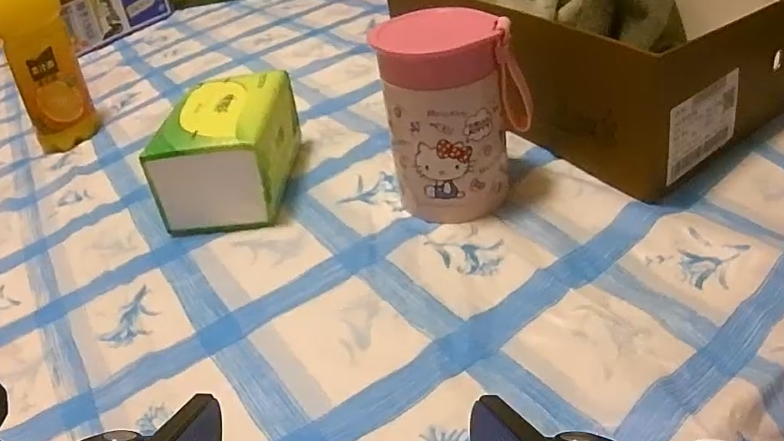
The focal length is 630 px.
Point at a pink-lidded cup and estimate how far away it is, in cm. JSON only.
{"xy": [452, 80], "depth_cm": 39.5}
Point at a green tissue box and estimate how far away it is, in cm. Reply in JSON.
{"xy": [219, 159], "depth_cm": 47.0}
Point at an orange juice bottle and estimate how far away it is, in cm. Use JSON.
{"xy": [23, 4], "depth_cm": 63.8}
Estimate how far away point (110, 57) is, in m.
1.021
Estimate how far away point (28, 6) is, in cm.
64.2
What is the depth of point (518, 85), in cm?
41.5
